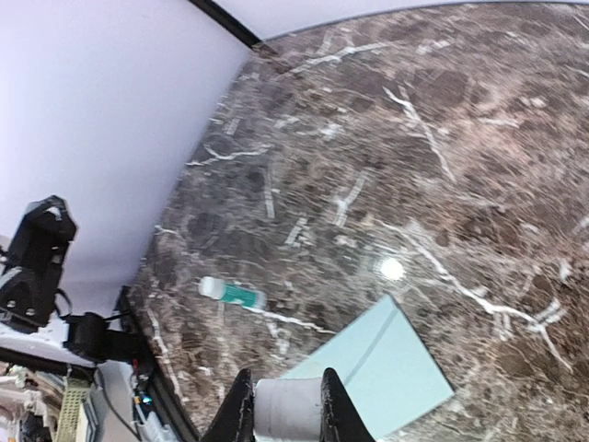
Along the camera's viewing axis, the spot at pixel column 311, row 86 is 47.6 cm out.
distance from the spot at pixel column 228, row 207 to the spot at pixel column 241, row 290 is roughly 18.9 cm
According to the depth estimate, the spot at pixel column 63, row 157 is 55.4 cm from the camera.
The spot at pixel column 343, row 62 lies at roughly 44.5 cm from the camera.
